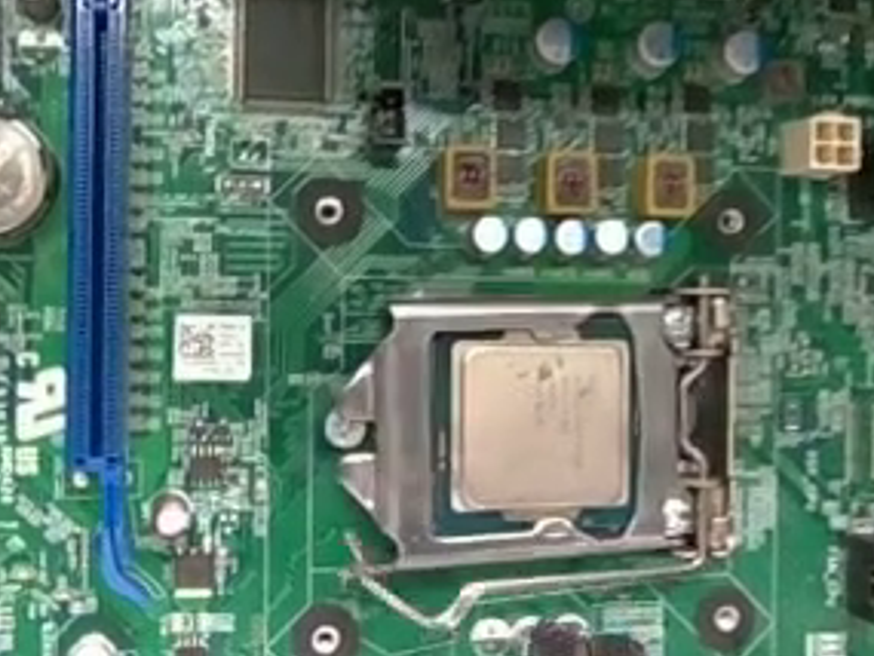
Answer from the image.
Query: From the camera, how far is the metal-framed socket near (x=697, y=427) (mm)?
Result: 229 millimetres.
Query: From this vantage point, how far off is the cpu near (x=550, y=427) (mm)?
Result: 218 millimetres.
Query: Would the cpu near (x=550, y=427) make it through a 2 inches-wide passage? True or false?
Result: True.
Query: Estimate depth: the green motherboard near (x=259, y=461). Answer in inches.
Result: 8.4 inches.
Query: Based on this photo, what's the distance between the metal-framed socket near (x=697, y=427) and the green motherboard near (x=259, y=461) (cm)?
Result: 8.1 centimetres.
